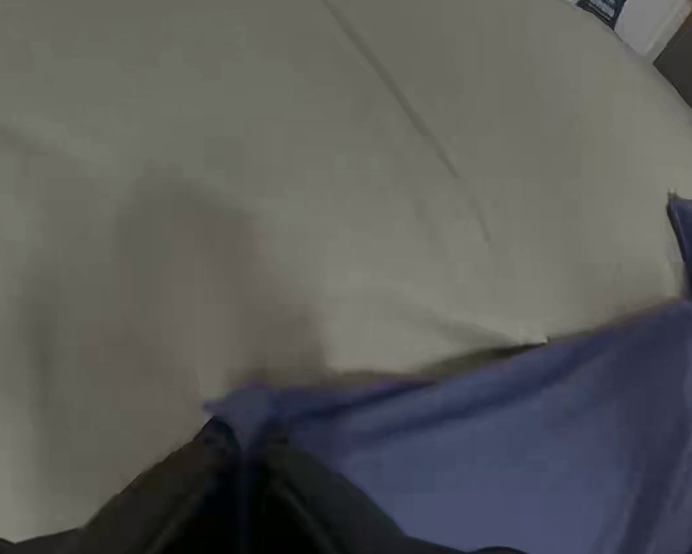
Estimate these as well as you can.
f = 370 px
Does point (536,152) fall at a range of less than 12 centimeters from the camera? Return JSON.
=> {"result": false}
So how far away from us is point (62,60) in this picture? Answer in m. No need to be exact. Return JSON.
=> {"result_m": 0.14}
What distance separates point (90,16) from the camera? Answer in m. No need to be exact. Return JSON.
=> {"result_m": 0.16}
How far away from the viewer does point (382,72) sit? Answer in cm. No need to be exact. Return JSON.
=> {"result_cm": 21}
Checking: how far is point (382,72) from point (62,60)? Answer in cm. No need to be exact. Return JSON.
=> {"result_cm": 19}
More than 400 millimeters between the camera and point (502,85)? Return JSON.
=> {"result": false}
